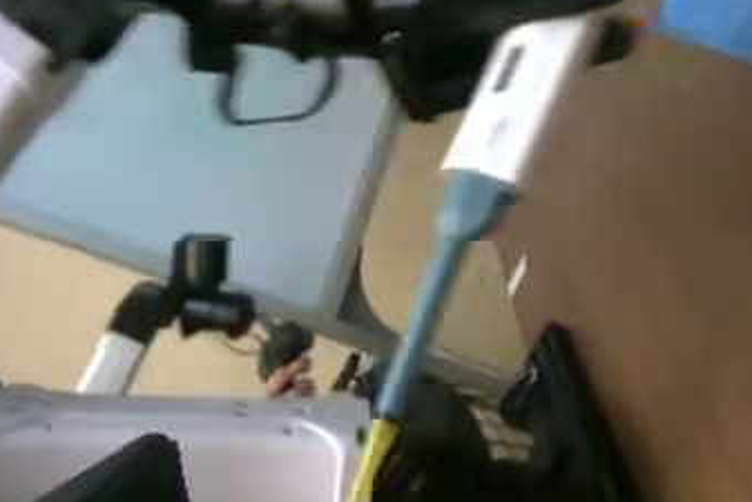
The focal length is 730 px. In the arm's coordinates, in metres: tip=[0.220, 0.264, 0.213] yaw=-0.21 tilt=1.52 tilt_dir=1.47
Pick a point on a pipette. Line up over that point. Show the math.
Pipette: pixel (492, 126)
Spot straight below the gripper: right of the picture
Offset right in the picture ≈ -0.030 m
Offset up in the picture ≈ 0.157 m
Picture right, in the arm's axes = (cos(yaw), sin(yaw)) = (cos(-0.21), sin(-0.21)) = (0.978, -0.208)
Picture up, in the arm's axes = (-sin(yaw), cos(yaw)) = (0.208, 0.978)
Move = offset right · picture right + offset up · picture up = -0.030 · (0.978, -0.208) + 0.157 · (0.208, 0.978) = (0.003, 0.160) m
Goal = tip + move = (0.220, 0.264) + (0.003, 0.160) = (0.223, 0.424) m
Distance to move = √(0.003² + 0.160²) = 0.160 m
Lined up already (within 0.02 m)? 0.160 ≥ 0.02, so no
